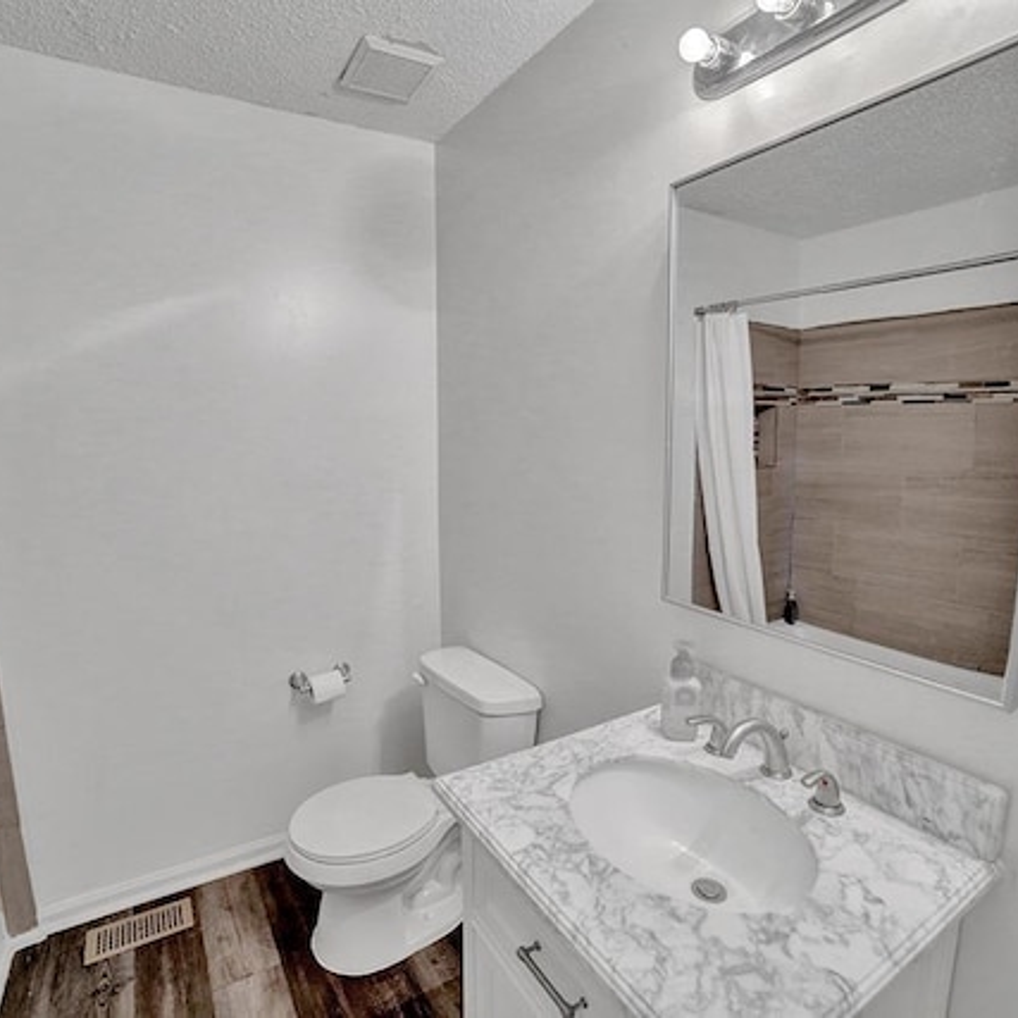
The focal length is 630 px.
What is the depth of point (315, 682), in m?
2.079
